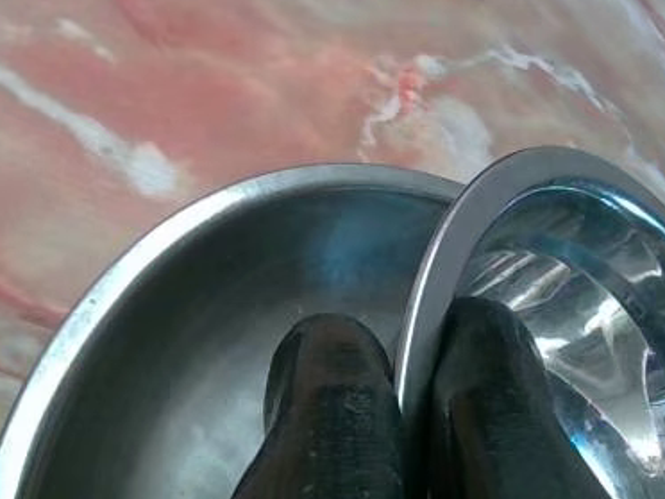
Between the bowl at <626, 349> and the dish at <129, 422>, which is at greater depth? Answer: The bowl.
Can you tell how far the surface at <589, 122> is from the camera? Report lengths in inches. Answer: About 12.7 in.
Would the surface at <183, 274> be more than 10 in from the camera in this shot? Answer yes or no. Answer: No.
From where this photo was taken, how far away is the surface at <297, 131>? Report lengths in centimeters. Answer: About 22.1 cm.
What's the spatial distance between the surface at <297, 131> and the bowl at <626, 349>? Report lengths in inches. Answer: About 4.4 in.
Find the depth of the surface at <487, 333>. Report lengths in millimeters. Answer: About 86 mm.
